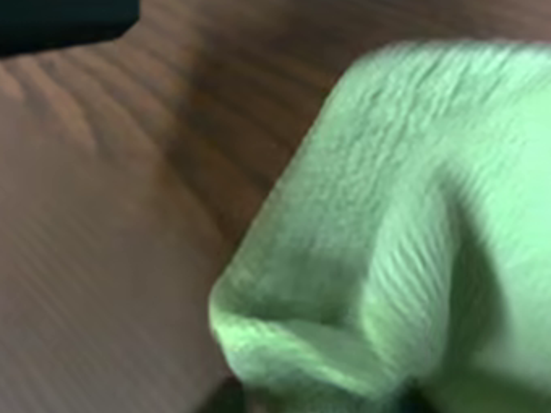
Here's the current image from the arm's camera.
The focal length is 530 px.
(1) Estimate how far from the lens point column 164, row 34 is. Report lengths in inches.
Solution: About 9.1 inches
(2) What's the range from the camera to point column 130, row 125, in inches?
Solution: About 8.5 inches
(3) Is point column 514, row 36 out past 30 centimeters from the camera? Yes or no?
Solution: No
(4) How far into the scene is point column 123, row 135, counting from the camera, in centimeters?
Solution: About 21.5 centimeters
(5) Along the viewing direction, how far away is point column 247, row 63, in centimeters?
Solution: About 20.5 centimeters
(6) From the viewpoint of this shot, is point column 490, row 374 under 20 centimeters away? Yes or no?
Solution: Yes
